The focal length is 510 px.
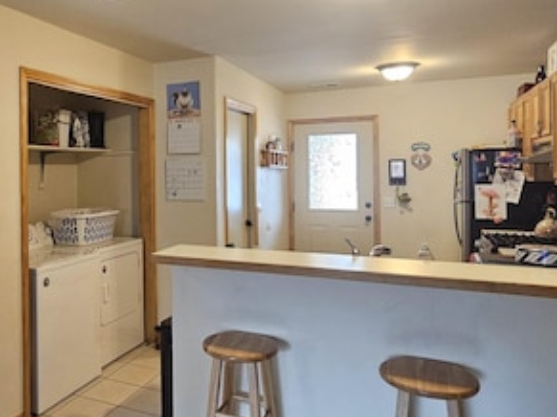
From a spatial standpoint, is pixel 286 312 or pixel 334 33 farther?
pixel 334 33

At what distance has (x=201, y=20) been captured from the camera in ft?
9.95

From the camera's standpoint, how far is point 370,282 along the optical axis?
2.14m

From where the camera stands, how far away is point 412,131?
6085 mm

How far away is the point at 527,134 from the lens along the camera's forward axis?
449 cm

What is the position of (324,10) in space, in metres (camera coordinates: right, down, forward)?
(0.24, -1.18, 3.10)

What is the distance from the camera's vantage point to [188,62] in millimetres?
4052

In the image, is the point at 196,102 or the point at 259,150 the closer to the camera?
the point at 196,102

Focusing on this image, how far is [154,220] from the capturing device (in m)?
4.11

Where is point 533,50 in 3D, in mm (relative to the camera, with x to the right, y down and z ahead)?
(1936, -1288, 4636)

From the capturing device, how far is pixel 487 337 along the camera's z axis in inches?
84.9

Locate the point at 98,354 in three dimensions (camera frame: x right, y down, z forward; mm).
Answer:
(-1287, 1040, 3482)

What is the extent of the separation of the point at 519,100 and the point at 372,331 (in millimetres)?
3313

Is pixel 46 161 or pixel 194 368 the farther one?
pixel 46 161

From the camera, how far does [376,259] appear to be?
234cm

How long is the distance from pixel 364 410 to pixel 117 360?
7.16ft

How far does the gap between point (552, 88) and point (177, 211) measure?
266 centimetres

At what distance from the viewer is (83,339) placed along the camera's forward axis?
3.28 meters

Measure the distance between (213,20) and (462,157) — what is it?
3.10 m

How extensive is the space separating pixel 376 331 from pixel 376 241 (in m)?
4.13

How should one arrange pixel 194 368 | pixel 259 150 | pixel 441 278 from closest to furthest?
pixel 441 278 < pixel 194 368 < pixel 259 150

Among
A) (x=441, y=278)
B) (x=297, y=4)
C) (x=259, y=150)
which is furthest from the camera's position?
(x=259, y=150)

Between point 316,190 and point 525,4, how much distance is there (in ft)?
11.1
